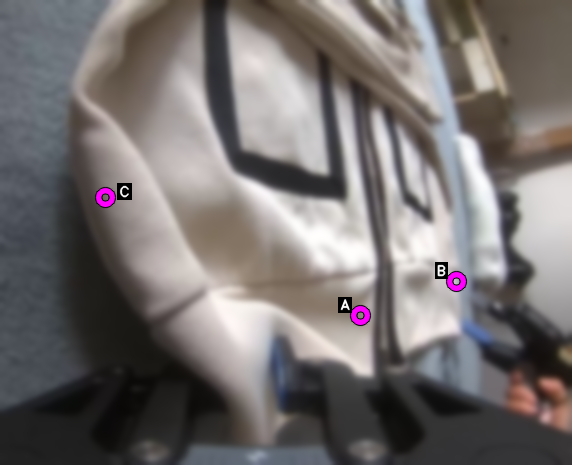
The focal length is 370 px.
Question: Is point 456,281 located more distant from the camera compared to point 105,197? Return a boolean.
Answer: True

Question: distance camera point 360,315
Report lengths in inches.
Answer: Approx. 9.8 inches

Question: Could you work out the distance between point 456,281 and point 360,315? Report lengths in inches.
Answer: Approx. 10.6 inches

